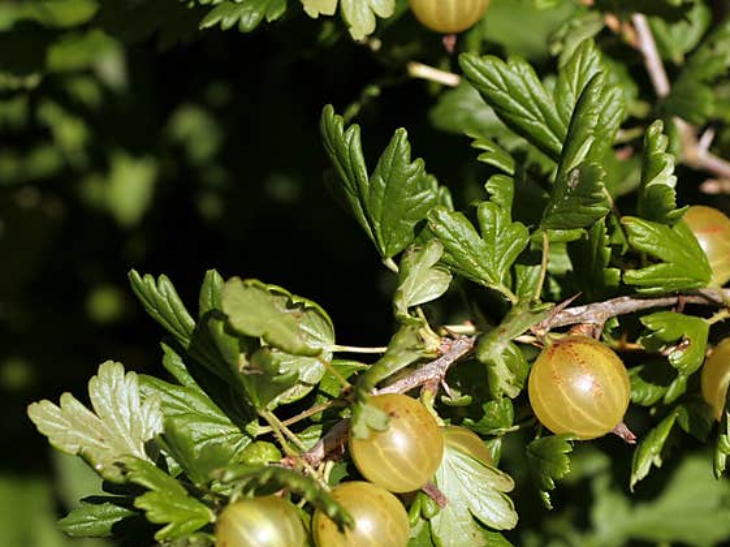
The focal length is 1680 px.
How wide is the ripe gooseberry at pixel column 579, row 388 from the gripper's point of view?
1.7 cm
